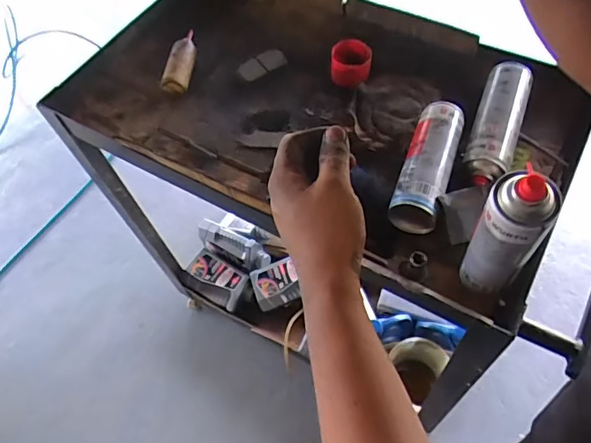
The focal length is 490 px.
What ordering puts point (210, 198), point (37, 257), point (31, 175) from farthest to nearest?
1. point (31, 175)
2. point (37, 257)
3. point (210, 198)

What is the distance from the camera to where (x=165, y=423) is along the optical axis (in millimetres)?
1287

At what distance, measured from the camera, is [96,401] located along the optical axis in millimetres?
1333

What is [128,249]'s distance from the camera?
1639 mm

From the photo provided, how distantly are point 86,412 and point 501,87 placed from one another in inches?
50.25

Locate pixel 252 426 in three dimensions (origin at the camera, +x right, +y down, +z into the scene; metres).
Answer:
(-0.108, 0.523, 1.254)

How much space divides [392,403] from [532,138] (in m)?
0.533

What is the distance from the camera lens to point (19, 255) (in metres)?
1.592

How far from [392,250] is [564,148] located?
307mm

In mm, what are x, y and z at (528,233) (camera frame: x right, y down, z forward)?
(219, 12, 452)

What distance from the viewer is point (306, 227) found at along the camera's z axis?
0.353 metres

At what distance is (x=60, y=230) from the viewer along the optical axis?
166.2 cm

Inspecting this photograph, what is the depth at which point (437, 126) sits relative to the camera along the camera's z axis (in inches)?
26.19

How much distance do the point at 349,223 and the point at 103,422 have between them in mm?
1220

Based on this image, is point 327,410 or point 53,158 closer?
point 327,410

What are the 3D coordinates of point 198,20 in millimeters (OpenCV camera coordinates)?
(-195, -405, 997)

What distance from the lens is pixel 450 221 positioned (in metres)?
0.600

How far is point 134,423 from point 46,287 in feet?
1.732

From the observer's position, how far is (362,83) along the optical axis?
2.618 feet

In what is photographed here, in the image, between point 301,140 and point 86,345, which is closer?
point 301,140

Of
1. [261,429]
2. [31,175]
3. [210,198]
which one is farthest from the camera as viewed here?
[31,175]

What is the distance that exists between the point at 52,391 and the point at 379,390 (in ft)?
4.413
